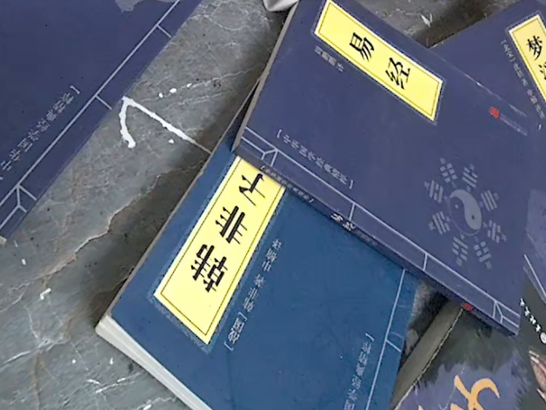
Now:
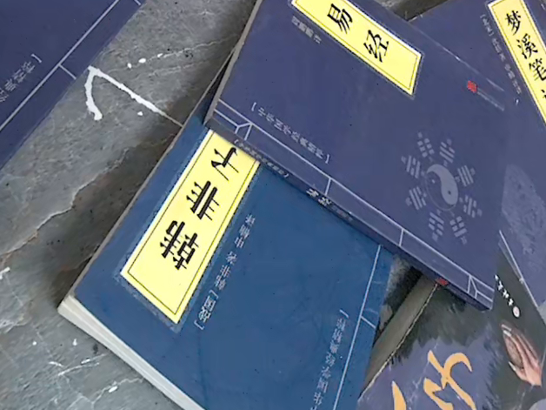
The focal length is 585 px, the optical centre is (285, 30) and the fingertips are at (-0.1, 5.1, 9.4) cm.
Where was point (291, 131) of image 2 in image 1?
[316, 157]
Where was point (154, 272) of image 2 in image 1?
[185, 293]
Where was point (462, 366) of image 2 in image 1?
[489, 392]
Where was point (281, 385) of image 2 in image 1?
[308, 406]
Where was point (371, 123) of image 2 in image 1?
[394, 148]
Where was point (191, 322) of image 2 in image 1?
[221, 343]
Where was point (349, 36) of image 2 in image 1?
[370, 63]
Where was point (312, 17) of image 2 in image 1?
[334, 46]
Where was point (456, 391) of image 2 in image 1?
out of view
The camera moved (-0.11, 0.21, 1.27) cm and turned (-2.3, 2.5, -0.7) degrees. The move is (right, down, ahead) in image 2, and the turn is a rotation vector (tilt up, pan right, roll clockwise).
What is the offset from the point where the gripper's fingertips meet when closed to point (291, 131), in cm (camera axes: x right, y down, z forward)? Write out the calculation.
In image 1: (316, 157)
Lens distortion: small
With the camera's turn undone = (316, 157) rotated by (2.3, -2.5, 0.7) degrees = (289, 133)
Parallax in x = 289 - 291 = -2 px, too small to triangulate
Estimated depth ≈ 29.5 cm
Right of the camera ≈ 0.3 cm
Down from the camera ≈ 4.7 cm
Offset = (right, down, depth) - fingertips = (0.3, 4.7, 29.5) - (-0.1, 5.1, 9.4) = (0.4, -0.4, 20.1) cm
Between the fingers? no
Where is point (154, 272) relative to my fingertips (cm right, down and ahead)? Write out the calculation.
In image 1: (185, 293)
Lens distortion: small
With the camera's turn undone = (185, 293) rotated by (2.3, -2.5, 0.7) degrees = (157, 266)
Parallax in y = 266 - 272 = -6 px, too small to triangulate
Estimated depth ≈ 23.3 cm
Right of the camera ≈ -5.2 cm
Down from the camera ≈ 9.0 cm
Offset = (right, down, depth) - fingertips = (-5.2, 9.0, 23.3) - (-0.1, 5.1, 9.4) = (-5.1, 3.9, 13.9) cm
Between the fingers? no
